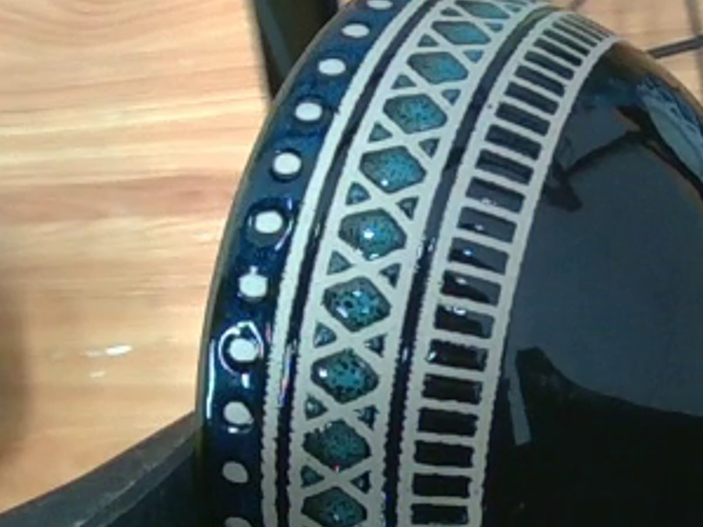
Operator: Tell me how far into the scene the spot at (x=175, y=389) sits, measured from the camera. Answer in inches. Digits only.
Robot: 14.6
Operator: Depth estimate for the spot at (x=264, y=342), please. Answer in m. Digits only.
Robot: 0.115
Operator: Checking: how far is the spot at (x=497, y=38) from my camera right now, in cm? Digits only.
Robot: 12.1
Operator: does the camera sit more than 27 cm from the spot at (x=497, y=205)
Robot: no
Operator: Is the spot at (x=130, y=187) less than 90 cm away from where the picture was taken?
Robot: yes
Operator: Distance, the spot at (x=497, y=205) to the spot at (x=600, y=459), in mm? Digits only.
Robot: 32
